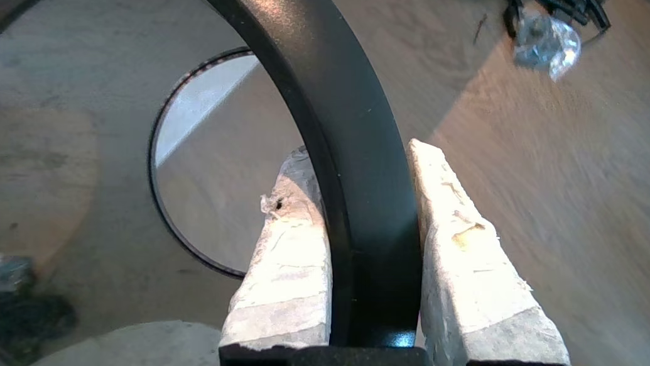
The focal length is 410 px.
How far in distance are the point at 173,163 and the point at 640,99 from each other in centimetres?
132.5

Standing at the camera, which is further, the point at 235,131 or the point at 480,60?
the point at 480,60

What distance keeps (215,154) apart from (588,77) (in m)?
1.056

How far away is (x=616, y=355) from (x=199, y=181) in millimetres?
1072

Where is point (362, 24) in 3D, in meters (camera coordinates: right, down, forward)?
(0.082, -0.353, 0.902)

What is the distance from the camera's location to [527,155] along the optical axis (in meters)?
0.989

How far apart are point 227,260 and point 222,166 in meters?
0.169

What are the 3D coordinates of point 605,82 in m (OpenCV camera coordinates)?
(0.815, -0.291, 1.154)

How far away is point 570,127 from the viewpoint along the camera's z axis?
3.525 ft

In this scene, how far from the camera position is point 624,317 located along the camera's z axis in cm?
102.2

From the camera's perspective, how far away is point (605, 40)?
3.913 ft

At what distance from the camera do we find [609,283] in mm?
1027

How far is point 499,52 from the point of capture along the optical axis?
102.4cm

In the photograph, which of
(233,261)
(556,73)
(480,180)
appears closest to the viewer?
(233,261)

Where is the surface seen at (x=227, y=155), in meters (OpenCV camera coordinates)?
(-0.182, -0.051, 0.757)

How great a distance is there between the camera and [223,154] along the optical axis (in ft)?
2.480

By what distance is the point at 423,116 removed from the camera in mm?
909

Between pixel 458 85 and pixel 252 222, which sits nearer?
pixel 252 222

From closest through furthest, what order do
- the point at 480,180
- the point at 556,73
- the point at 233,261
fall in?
the point at 233,261, the point at 480,180, the point at 556,73

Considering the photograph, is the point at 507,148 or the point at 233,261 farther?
the point at 507,148

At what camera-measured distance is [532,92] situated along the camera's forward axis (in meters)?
1.042

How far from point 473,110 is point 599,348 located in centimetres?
65.8

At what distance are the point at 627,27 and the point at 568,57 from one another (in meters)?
0.315
